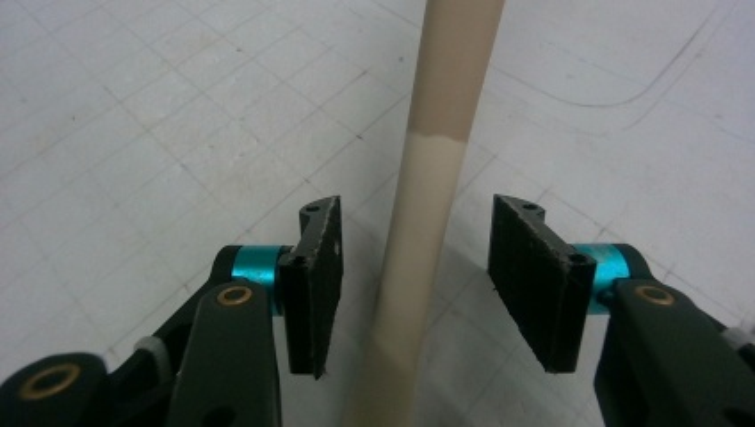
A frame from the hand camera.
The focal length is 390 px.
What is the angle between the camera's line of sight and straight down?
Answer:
around 27 degrees
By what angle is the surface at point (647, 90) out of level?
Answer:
around 0 degrees
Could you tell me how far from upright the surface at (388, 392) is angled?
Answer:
around 75 degrees
